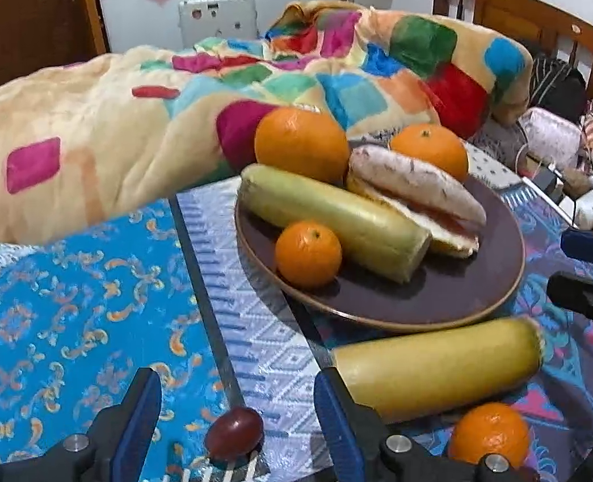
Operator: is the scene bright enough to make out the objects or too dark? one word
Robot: Bright
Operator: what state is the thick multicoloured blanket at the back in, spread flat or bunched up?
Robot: It's bunched up in a heap.
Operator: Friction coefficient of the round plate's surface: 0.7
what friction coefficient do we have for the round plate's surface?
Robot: The plate's surface has a friction coefficient of 0.7.
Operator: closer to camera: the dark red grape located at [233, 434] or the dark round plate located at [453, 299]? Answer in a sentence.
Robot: Depth-wise, of the dark red grape located at [233, 434] and the dark round plate located at [453, 299], the nearer is the dark red grape.
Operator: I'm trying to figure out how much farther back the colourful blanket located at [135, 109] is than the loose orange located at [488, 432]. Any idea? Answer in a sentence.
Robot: In this image, the colourful blanket located at [135, 109] is behind the loose orange located at [488, 432] by roughly 343 mm.
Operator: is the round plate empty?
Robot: No, there's food on it.
